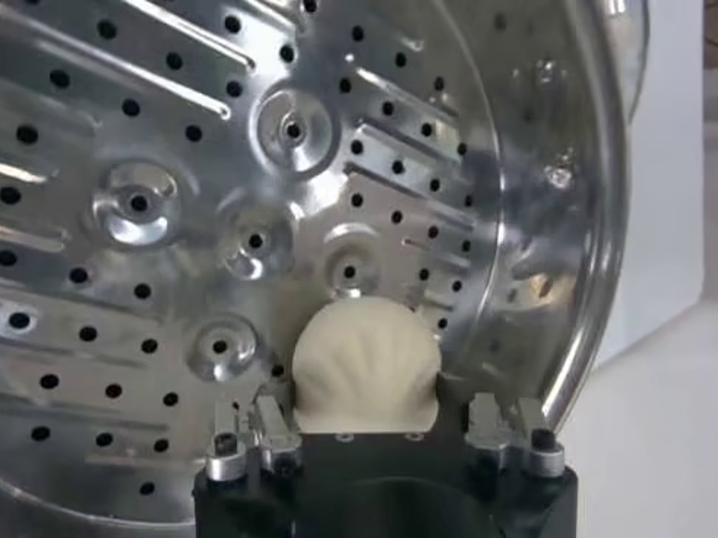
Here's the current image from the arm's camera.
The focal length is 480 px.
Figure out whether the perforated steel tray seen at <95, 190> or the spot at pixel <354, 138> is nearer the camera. The perforated steel tray seen at <95, 190> is in front.
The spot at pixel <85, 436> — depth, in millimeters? 204 millimeters from the camera.
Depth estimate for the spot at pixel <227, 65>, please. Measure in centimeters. The depth is 20 centimeters.
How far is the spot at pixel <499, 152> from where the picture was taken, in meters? It's 0.26 meters away.
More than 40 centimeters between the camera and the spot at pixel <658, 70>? Yes.
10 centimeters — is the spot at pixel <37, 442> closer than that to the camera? No.
